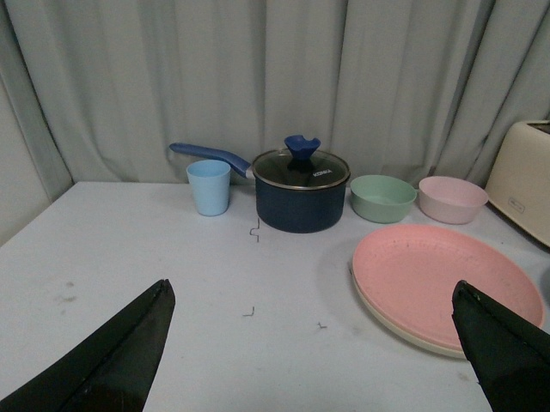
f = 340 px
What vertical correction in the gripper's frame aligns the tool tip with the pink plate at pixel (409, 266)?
24.4 centimeters down
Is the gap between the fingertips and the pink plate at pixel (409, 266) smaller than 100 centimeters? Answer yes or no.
Yes
